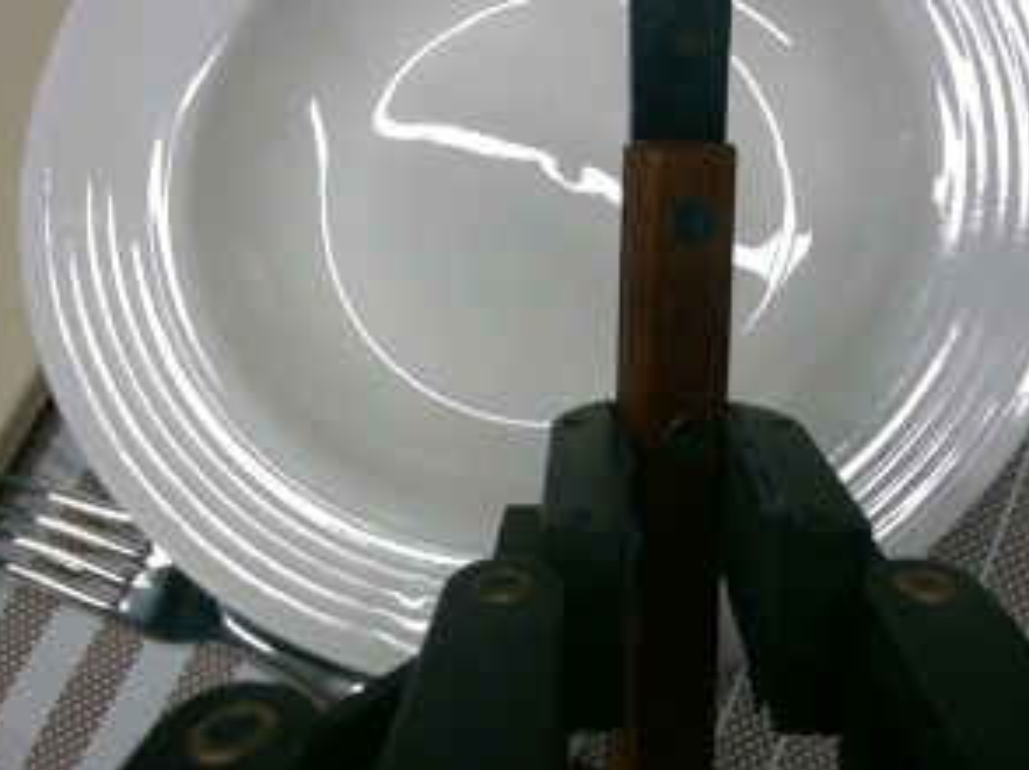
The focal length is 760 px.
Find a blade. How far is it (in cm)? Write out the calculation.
Location: (670, 54)
Edges: (631, 71), (726, 71)
Size in pixels = 726 - 631 = 95 px
Actual size: about 1.0 cm
Depth = focal length * actual size / size in pixels = 760 * 1.0 / 95 = 8.0 cm
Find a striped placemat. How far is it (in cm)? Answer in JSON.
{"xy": [26, 691], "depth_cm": 16.9}
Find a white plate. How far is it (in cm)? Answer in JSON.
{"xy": [320, 169], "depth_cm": 17.7}
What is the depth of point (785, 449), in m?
0.09
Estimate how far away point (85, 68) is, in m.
0.16
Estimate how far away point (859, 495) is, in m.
0.13
